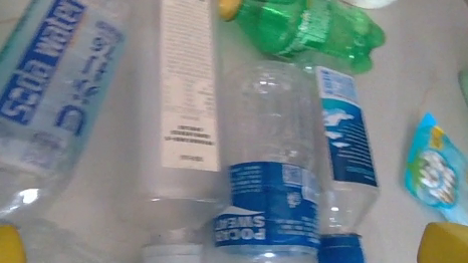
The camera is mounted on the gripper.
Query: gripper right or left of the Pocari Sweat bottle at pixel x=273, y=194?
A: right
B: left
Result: B
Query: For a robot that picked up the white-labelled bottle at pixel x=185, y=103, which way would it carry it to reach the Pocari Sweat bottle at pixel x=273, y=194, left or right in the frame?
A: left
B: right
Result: B
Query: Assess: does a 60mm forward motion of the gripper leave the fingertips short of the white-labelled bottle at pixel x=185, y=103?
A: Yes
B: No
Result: A
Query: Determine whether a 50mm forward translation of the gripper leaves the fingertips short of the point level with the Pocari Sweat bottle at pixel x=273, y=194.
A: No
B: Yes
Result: B
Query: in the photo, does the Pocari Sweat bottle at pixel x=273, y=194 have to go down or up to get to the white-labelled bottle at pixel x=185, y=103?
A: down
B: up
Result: B
